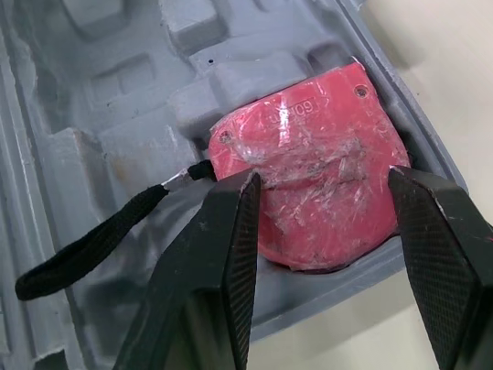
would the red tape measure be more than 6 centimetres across No
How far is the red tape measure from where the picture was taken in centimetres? 10.9 centimetres
